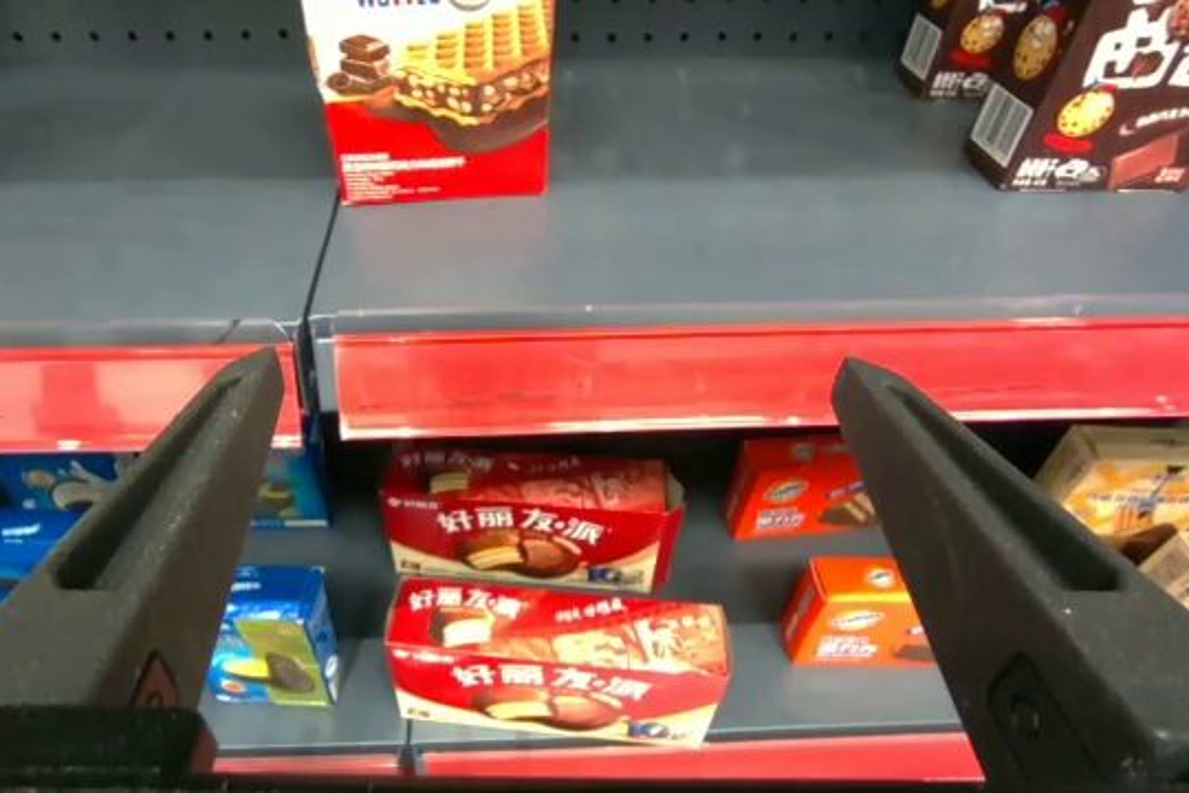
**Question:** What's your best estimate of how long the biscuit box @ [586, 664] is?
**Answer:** At full length, the biscuit box @ [586, 664] measures close to 218mm.

